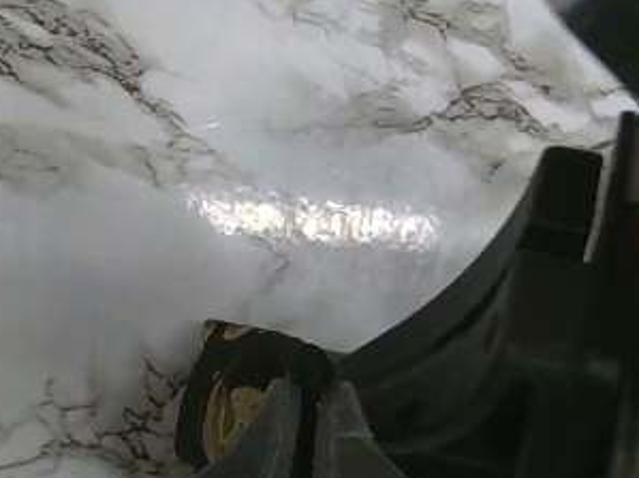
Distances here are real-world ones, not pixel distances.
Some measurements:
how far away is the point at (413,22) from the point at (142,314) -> 12.2 centimeters.
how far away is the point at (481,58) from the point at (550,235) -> 15.5 centimeters.
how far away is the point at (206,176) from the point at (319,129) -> 3.8 centimeters.
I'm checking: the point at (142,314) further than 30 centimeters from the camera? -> No.
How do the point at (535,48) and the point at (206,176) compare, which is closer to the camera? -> The point at (206,176).
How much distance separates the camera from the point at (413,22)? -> 25.9 centimeters.
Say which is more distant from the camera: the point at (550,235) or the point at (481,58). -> The point at (481,58).
